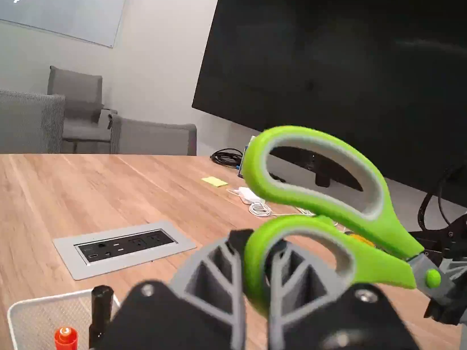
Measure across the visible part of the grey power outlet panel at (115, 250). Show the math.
True span ≈ 24.4 cm
Edges: (62, 259), (189, 239)
Span in pixels = √((189 − 62)² + (259 − 239)²) = 129 px
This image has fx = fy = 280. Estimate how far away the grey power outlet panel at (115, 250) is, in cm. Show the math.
Depth = focal length × true span / span in pixels = 280 × 24.4 / 129 = 53.0 cm
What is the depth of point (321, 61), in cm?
108.7
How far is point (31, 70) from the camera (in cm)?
192.2
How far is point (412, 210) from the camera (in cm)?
99.7
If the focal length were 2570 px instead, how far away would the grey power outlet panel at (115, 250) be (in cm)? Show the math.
Depth = focal length × true span / span in pixels = 2570 × 24.4 / 129 = 486.1 cm
